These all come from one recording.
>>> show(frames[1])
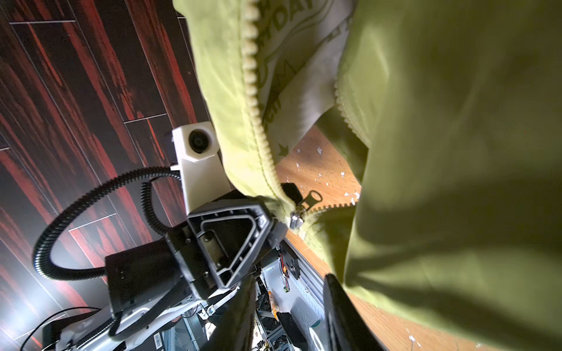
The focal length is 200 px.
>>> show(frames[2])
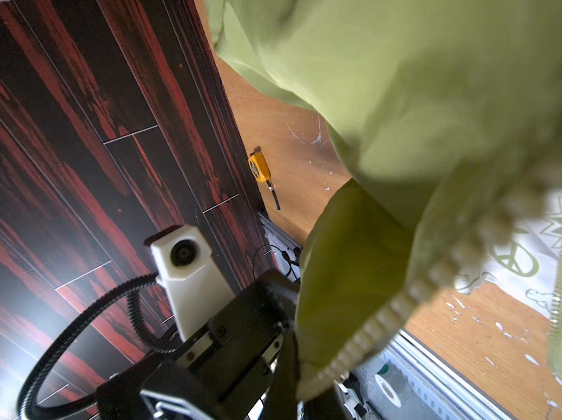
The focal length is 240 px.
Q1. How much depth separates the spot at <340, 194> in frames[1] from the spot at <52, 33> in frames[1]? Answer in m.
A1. My estimate is 0.227 m.

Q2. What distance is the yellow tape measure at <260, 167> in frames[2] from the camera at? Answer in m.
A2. Depth: 0.513 m.

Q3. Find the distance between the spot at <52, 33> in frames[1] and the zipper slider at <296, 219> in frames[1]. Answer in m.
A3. About 0.719 m.

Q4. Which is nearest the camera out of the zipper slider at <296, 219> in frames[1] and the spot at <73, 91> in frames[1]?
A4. The zipper slider at <296, 219> in frames[1], I think.

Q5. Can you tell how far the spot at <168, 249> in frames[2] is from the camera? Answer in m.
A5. I'd estimate 0.181 m.

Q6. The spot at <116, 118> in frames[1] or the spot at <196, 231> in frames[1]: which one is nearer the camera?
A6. The spot at <196, 231> in frames[1].

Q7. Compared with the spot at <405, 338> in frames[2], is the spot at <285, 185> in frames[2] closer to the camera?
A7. no

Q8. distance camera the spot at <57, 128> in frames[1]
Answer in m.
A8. Approximately 0.492 m.

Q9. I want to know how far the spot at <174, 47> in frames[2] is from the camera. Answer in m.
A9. The spot at <174, 47> in frames[2] sits about 0.534 m away.

